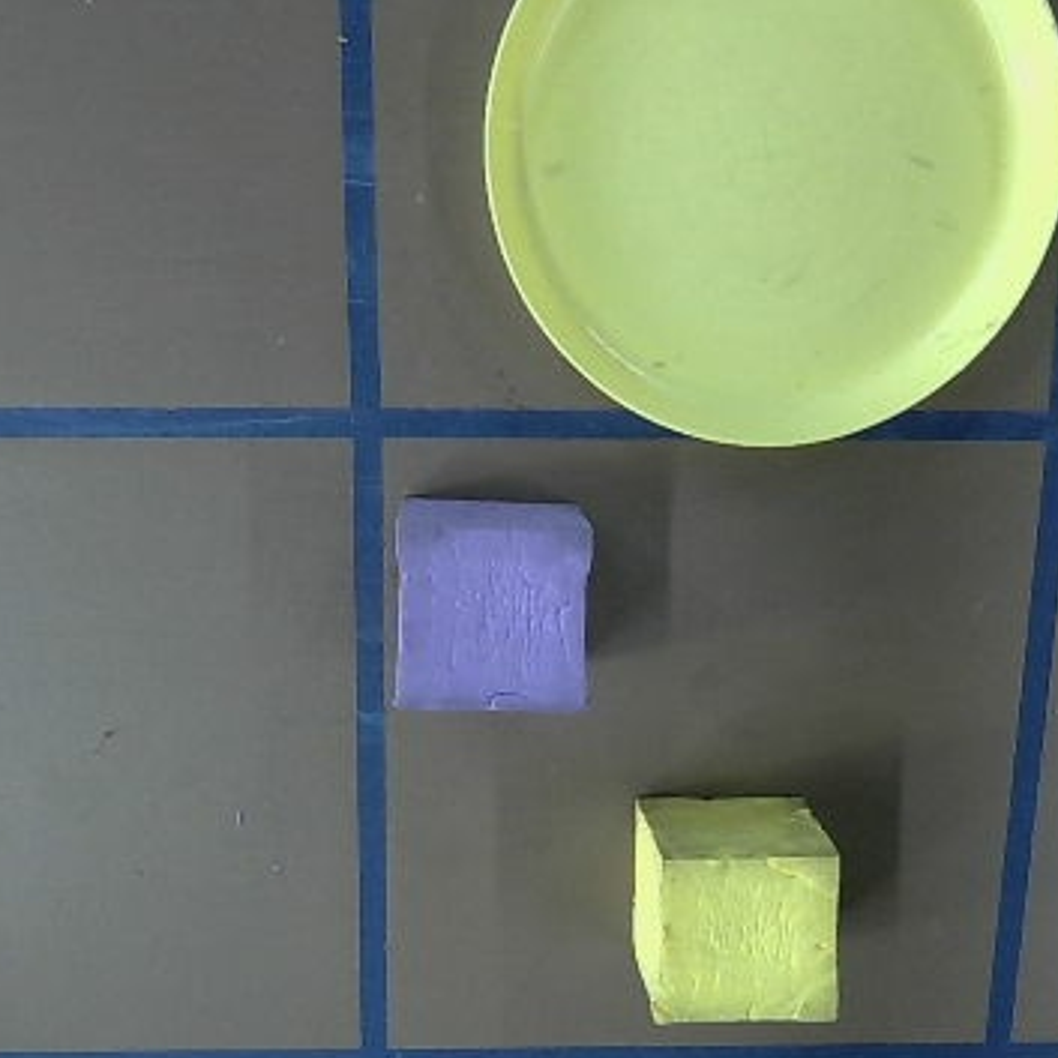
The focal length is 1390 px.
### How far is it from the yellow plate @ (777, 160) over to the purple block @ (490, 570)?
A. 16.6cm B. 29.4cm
A

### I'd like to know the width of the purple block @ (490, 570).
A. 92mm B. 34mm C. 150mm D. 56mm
D

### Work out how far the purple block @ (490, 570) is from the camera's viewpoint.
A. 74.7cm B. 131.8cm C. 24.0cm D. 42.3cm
D

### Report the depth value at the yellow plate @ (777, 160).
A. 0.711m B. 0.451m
B

